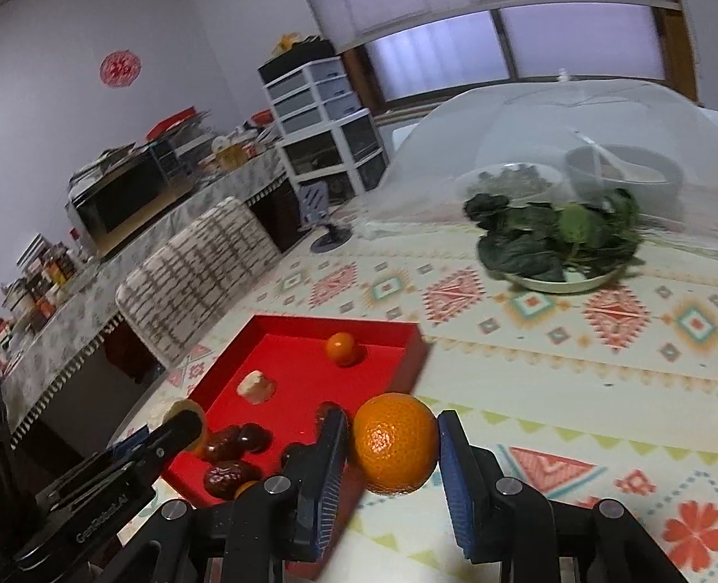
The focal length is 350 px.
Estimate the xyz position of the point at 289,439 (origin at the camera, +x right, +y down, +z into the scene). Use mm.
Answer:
(-64, 131, 289)

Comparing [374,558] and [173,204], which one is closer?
[374,558]

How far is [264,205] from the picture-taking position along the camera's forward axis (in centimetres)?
156.9

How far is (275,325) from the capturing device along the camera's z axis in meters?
0.42

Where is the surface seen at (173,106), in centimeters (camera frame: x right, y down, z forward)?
(-105.3, -106.6, 155.4)

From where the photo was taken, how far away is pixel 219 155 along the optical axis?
1.41 m

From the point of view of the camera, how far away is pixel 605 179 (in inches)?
12.54

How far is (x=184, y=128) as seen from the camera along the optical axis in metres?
1.47

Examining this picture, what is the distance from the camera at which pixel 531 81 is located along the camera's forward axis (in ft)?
3.66

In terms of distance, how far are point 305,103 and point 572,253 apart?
139.1 centimetres

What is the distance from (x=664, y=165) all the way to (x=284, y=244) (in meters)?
1.58

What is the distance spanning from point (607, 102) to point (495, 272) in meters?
0.32

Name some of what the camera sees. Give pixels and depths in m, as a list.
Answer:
- worktop (592,391): 0.217 m

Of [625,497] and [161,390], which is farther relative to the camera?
[161,390]

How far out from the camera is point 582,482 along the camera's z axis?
0.548 feet

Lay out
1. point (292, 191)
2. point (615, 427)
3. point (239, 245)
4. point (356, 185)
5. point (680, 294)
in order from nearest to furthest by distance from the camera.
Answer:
point (615, 427) → point (680, 294) → point (239, 245) → point (356, 185) → point (292, 191)

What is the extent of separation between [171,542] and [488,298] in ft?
1.15

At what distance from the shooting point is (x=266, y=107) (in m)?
1.76
